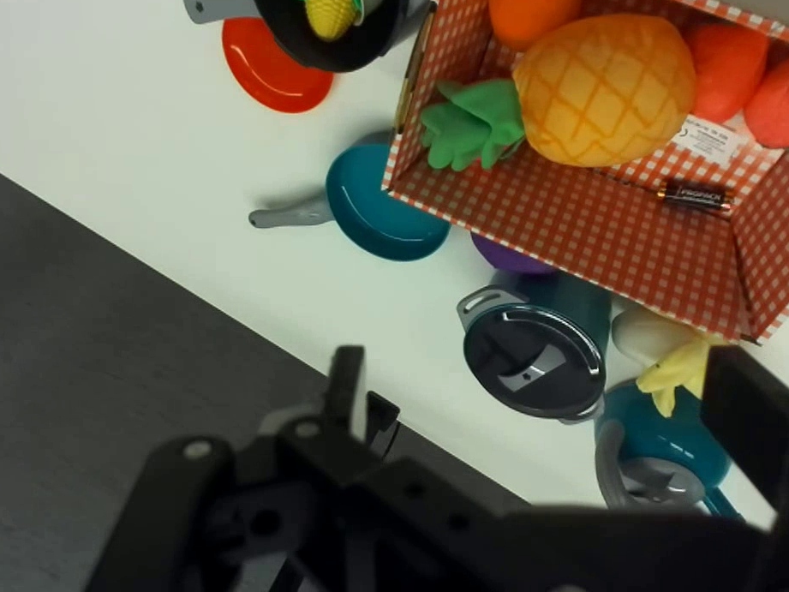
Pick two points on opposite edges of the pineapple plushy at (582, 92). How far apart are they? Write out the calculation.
Actual size ≈ 15.0 cm
Edge pixels: (432, 106), (695, 82)
Size in the image = √((695 - 432)² + (106 - 82)²) = 264 px
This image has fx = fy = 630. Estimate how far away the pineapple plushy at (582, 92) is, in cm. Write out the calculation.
Distance = focal length × actual size / size in the image = 630 × 15.0 / 264 = 35.8 cm
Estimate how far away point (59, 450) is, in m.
1.046
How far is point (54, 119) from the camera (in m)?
0.641
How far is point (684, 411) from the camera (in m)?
0.507
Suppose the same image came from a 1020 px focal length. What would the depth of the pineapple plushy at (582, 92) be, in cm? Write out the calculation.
Distance = focal length × actual size / size in the image = 1020 × 15.0 / 264 = 58.0 cm
